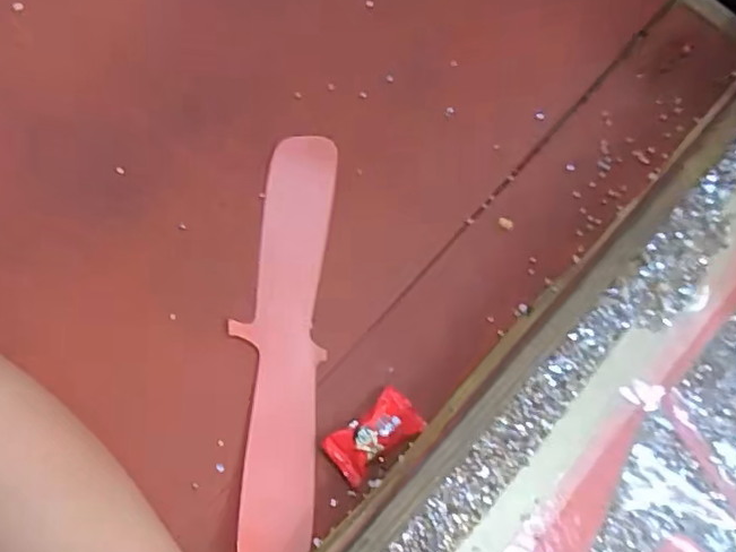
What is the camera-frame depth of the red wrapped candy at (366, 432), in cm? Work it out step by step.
Opposite edges: (336, 469), (413, 406)
True span across the view ≈ 5.0 cm
Span in the image = sqrt((413 - 336)^2 + (469 - 406)^2) = 99 px
Focal length ≈ 650 px
Distance = focal length * true span / span in the image = 650 * 5.0 / 99 = 32.8 cm
